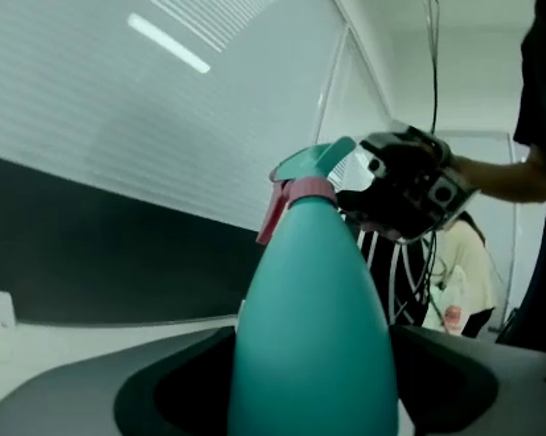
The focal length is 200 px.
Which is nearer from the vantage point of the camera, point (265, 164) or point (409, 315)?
point (409, 315)

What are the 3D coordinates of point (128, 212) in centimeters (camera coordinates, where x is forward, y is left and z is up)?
(34.1, 26.6, 1.4)

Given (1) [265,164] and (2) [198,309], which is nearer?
(2) [198,309]

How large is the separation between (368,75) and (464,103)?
3.519ft

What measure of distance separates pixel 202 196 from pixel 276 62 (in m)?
0.536

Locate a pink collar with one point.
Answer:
[310,190]

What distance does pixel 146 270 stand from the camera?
367 mm

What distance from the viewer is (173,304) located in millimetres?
408

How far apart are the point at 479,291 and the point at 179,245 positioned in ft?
2.768

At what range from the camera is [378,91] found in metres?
1.373

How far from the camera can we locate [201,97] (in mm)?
464

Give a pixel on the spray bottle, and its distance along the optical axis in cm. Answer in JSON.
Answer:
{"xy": [316, 356], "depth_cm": 5.4}

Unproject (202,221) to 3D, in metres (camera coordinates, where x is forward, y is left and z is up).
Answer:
(0.452, 0.159, -0.007)

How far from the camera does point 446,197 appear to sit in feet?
0.554

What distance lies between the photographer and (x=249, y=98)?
0.567m

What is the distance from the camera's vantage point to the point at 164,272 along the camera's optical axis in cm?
39.4

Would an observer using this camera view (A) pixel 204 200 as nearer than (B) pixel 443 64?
Yes

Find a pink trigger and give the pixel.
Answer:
(274, 218)

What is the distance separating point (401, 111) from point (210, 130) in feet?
7.032

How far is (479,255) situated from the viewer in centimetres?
42.6
